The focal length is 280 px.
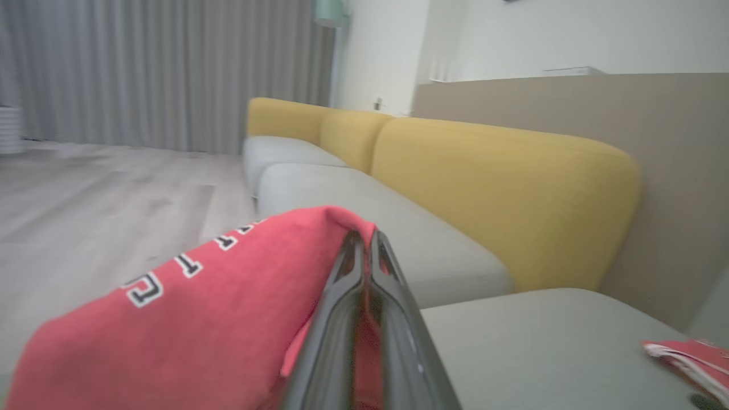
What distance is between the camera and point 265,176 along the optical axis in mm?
1329

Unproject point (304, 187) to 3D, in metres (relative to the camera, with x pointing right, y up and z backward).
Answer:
(-0.216, 0.109, -1.011)

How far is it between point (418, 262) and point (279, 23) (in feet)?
11.178

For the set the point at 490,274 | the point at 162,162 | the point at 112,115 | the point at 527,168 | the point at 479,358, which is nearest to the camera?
the point at 479,358

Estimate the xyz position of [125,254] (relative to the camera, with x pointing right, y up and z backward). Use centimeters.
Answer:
(-94.5, -14.4, -106.7)

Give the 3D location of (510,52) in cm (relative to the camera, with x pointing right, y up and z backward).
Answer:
(76.5, 87.0, -143.1)

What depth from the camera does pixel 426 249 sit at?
68.0cm

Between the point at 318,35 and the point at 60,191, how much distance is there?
283.7 cm

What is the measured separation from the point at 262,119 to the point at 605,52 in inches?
95.63

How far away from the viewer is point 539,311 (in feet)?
1.547

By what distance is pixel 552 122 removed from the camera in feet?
3.233

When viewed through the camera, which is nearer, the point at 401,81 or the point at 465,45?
the point at 465,45

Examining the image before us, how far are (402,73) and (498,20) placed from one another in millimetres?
645

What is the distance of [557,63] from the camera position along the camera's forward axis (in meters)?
1.209

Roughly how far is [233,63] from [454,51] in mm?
2368

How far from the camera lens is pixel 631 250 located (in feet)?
2.528

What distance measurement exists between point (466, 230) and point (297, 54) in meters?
3.124

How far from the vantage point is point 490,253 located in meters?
0.763

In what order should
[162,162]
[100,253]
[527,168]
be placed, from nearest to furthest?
1. [527,168]
2. [100,253]
3. [162,162]

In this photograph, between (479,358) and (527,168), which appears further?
(527,168)

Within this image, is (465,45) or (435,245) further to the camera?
(465,45)

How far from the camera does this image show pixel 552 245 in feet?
2.298

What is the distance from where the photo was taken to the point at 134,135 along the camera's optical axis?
2.796 metres
